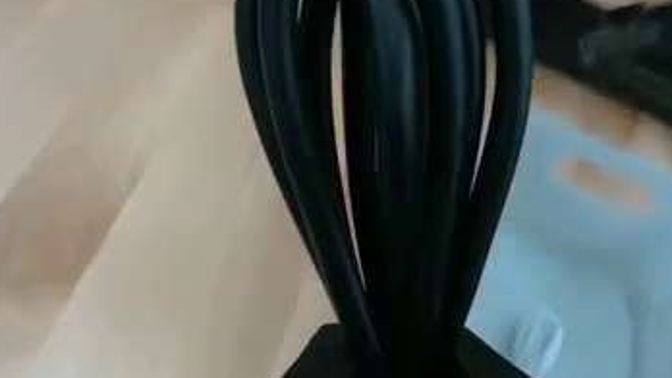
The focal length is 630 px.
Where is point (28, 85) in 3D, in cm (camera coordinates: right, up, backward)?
(-15.2, 5.0, -31.2)

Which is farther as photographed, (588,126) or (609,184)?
(588,126)

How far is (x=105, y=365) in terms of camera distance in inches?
9.84

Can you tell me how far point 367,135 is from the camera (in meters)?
0.08

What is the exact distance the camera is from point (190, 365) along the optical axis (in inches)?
10.25

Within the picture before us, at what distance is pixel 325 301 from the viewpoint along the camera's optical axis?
0.30 m

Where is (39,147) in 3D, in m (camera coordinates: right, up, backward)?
(-0.139, 0.019, -0.295)

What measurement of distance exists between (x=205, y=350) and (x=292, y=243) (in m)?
0.07

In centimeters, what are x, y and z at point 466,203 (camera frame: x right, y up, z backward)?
(1.8, -0.2, -8.5)

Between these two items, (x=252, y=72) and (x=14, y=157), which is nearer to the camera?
(x=252, y=72)

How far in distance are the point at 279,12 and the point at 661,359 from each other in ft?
0.99

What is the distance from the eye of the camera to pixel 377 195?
0.275 feet

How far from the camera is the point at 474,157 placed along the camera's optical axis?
0.08 metres

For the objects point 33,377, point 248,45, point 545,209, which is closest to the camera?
point 248,45

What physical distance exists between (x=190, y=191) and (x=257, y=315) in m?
0.07

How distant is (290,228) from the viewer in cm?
31.3

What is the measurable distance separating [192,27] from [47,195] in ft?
0.44

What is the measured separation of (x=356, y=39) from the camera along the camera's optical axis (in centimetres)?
8.2

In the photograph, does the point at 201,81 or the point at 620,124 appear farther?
the point at 620,124

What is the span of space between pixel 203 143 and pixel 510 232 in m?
0.17

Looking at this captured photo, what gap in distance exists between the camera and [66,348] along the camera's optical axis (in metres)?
0.25

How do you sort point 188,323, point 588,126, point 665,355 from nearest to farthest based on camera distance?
point 188,323 → point 665,355 → point 588,126

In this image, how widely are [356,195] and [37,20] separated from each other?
30.9cm
